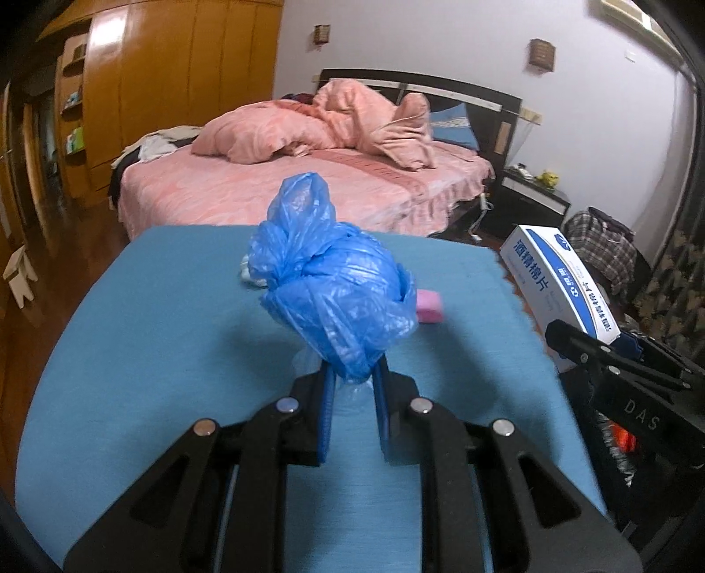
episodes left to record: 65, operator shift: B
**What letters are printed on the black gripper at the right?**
DAS

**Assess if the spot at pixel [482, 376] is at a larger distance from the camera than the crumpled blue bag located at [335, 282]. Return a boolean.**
true

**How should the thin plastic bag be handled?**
Grip gently, avoid tearing it

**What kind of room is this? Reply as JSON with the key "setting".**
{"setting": "bedroom"}

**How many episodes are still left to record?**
There are 65 episodes left to record.

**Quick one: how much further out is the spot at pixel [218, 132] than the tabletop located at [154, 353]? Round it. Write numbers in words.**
sixty centimetres

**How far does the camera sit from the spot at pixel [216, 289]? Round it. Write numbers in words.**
twenty-seven centimetres

